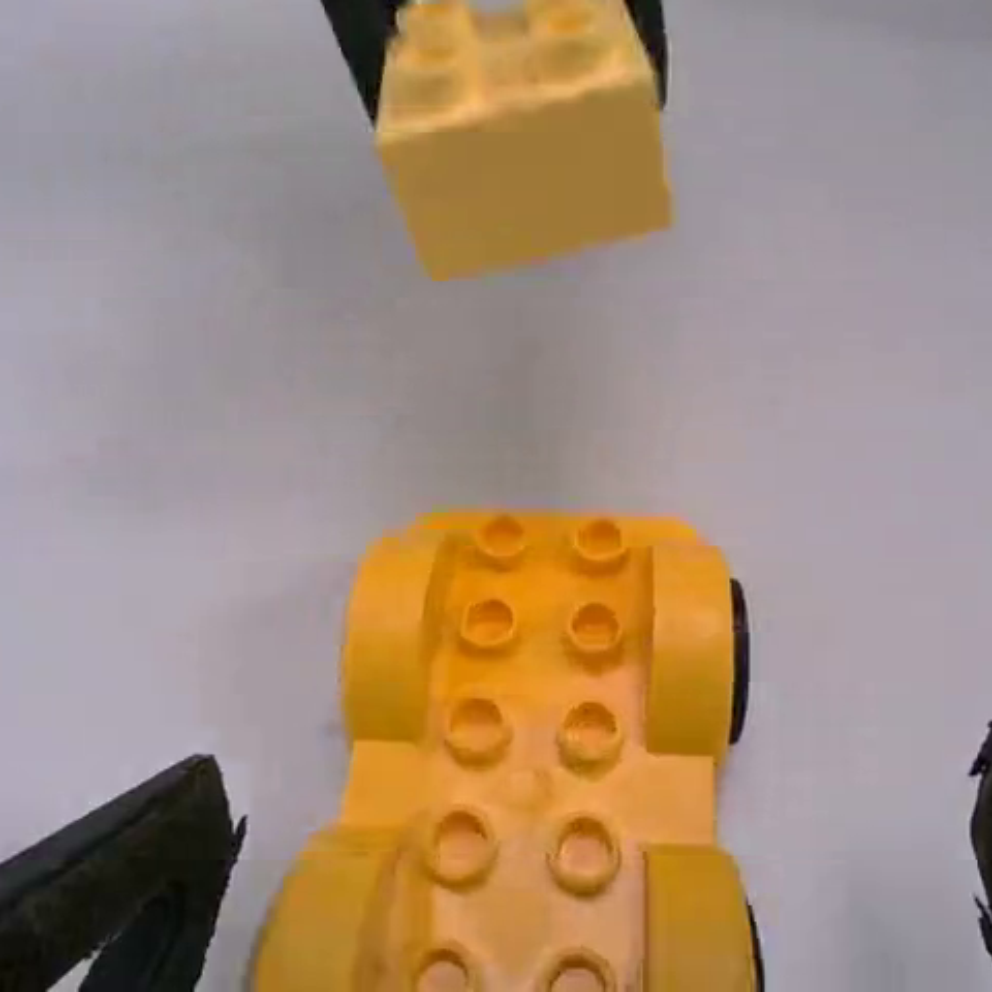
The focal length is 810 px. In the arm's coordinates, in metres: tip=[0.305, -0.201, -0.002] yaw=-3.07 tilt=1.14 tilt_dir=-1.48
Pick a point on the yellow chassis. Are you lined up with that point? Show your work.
Yellow chassis: pixel (528, 773)
Going straight down, the gripper lands at: (609, 835)
Gap right in the image ≈ -0.010 m
Gap up in the image ≈ 0.008 m
Image right, in the arm's axes = (cos(yaw), sin(yaw)) = (cos(-3.07), sin(-3.07)) = (-0.997, -0.072)
Image up, in the arm's axes = (-sin(yaw), cos(yaw)) = (0.072, -0.997)
Move = gap right · image right + gap up · image up = -0.010 · (-0.997, -0.072) + 0.008 · (0.072, -0.997) = (0.011, -0.007) m
New position = tip + move = (0.305, -0.201) + (0.011, -0.007) = (0.316, -0.208) m
Distance to move = √(0.011² + (-0.007)²) = 0.013 m
Lined up (within 0.02 m)? 0.013 < 0.02, so yes
